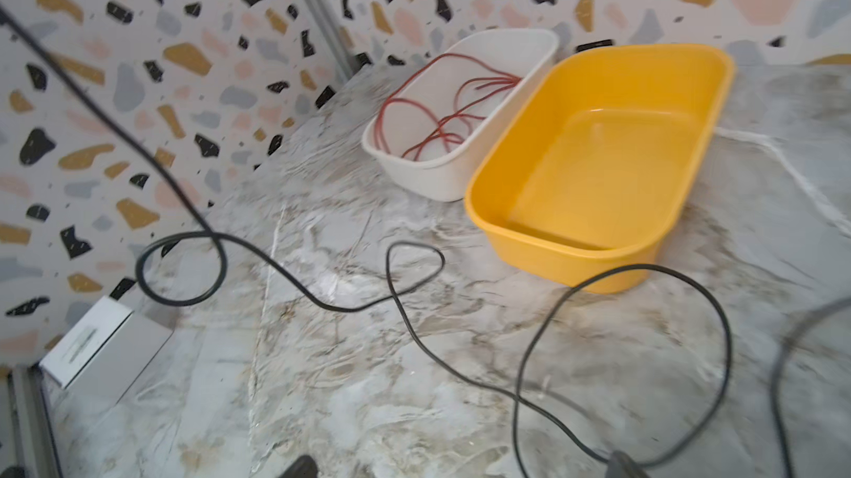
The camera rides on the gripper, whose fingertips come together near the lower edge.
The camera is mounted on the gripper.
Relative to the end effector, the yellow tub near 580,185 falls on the right.
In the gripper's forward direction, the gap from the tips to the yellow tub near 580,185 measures 28.8 cm.
